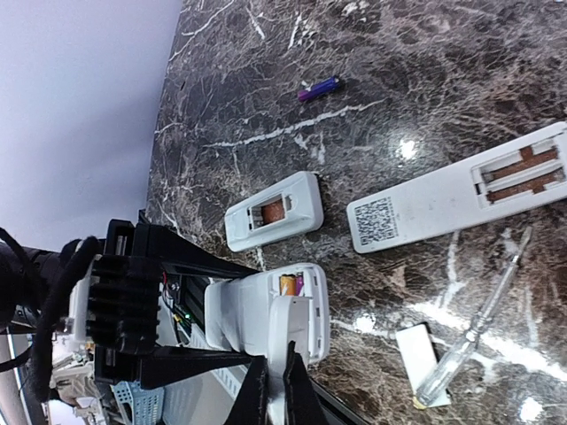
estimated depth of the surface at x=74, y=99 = 52.1 centimeters
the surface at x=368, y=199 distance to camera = 18.8 centimeters
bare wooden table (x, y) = Can't see any bare wooden table
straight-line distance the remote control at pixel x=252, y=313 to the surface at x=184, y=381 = 41.4 centimeters
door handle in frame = No
